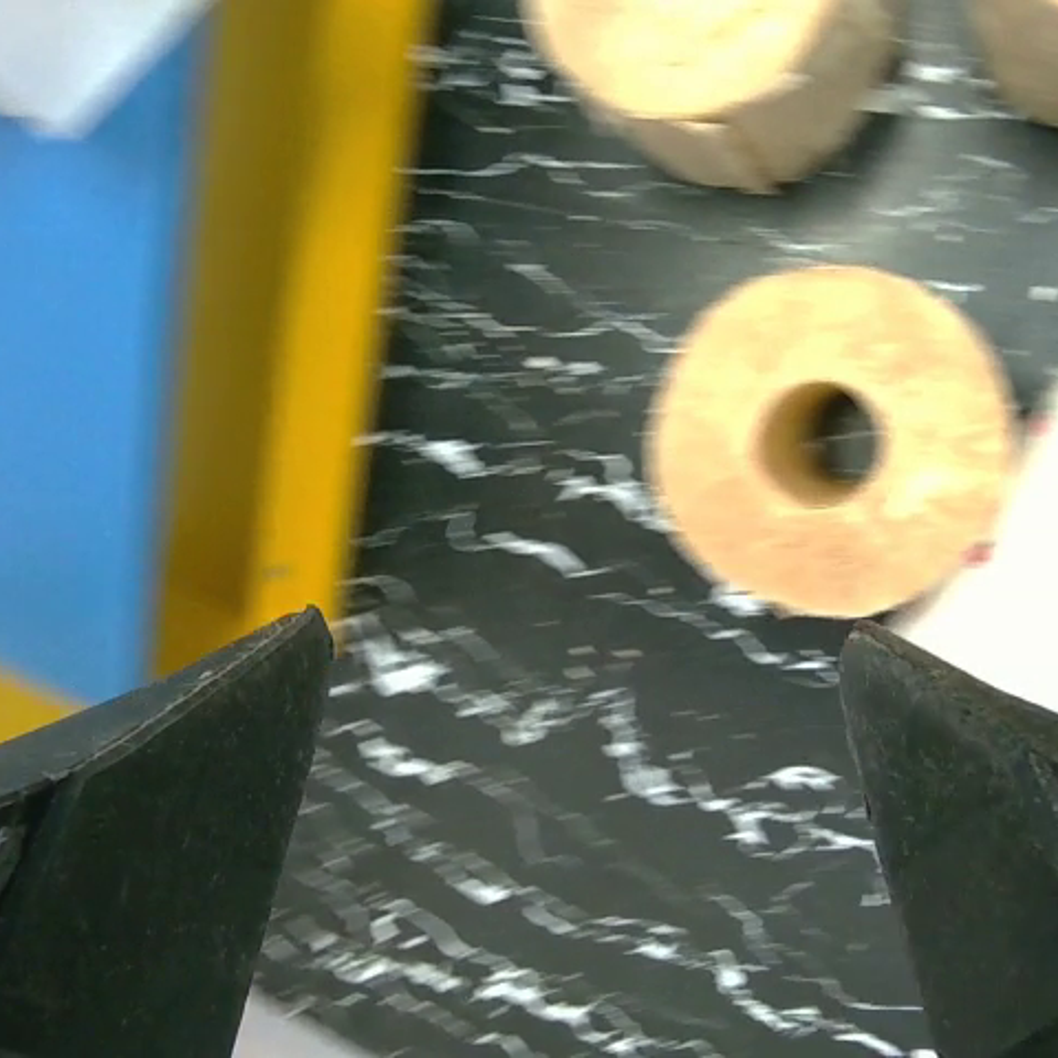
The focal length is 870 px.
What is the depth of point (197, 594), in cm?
46.2
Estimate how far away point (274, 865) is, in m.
0.131
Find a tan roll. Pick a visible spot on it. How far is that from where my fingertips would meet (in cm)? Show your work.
Where the fingertips would meet: pixel (579, 644), depth ≈ 14.9 cm
Tan roll: pixel (818, 545), depth ≈ 27.8 cm
Forward = object depth - fingertip depth = 27.8 - 14.9 = 12.9 cm
Right of the fingertips ≈ 7.5 cm
Down from the fingertips ≈ -1.5 cm
Straight-line distance = sqrt(forward^2 + right^2 + down^2) = sqrt(12.9^2 + 7.5^2 + (-1.5)^2) = 15.0 cm
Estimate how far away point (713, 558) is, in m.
0.291
